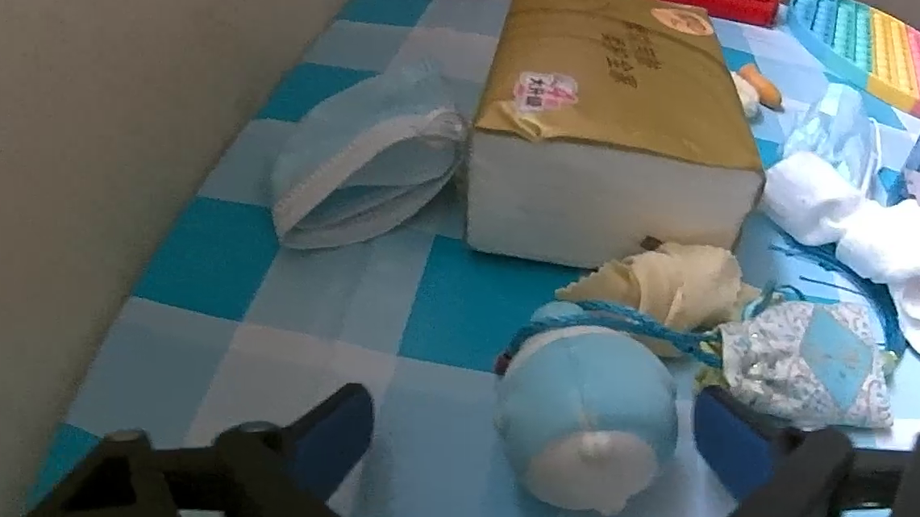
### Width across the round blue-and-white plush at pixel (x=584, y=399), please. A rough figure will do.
44 mm

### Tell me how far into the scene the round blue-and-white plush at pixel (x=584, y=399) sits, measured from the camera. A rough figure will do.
135 mm

